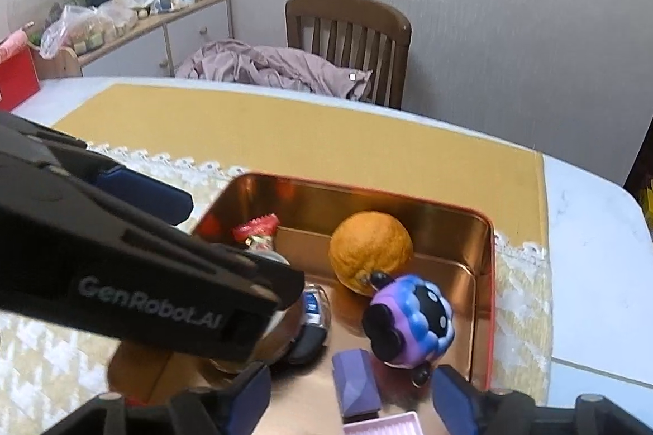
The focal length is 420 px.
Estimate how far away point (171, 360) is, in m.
0.241
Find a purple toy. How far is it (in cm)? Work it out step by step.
Position in the image: (406, 321)
Edges: (405, 367), (411, 275)
Apparent size = √((411 - 405)² + (367 - 275)²) = 92 px
Physical size ≈ 5.0 cm
Depth = focal length · physical size / apparent size = 420 · 5.0 / 92 = 22.8 cm
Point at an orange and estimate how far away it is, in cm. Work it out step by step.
Position in the image: (369, 240)
Edges: (336, 276), (399, 221)
Apparent size = √((399 - 336)² + (276 - 221)²) = 84 px
Physical size ≈ 5.1 cm
Depth = focal length · physical size / apparent size = 420 · 5.1 / 84 = 25.5 cm
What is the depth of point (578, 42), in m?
0.833
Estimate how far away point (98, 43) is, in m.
0.684
